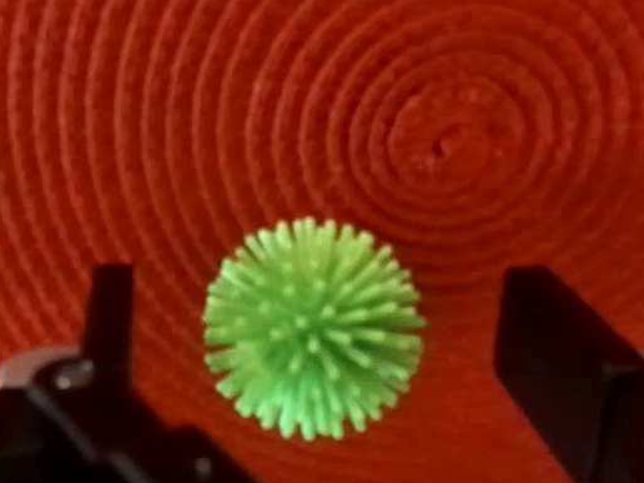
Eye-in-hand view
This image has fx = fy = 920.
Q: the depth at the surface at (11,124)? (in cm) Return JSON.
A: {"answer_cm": 16.4}
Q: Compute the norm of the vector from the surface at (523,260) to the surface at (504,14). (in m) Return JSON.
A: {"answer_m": 0.049}
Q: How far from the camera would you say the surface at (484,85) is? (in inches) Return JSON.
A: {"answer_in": 6.8}
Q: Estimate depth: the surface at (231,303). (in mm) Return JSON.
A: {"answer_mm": 166}
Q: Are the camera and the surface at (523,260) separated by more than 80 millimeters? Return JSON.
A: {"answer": true}
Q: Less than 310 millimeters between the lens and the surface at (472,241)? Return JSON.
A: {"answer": true}
